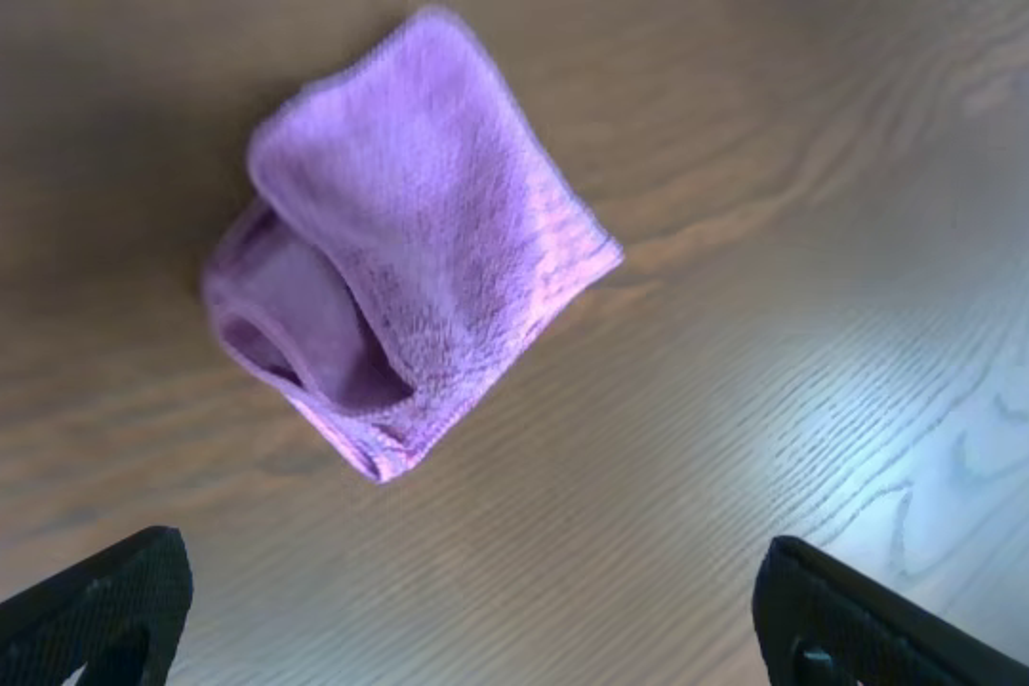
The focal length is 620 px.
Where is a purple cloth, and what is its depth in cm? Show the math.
Position in the image: (414, 246)
Opposite edges: (274, 116), (515, 357)
Span in pixels = sqrt((515 - 274)^2 + (357 - 116)^2) = 341 px
Physical span: about 11.6 cm
Depth = focal length * physical span / span in pixels = 620 * 11.6 / 341 = 21.1 cm
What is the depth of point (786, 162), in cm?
37.5
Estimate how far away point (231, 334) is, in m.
0.181
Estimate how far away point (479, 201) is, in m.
0.221
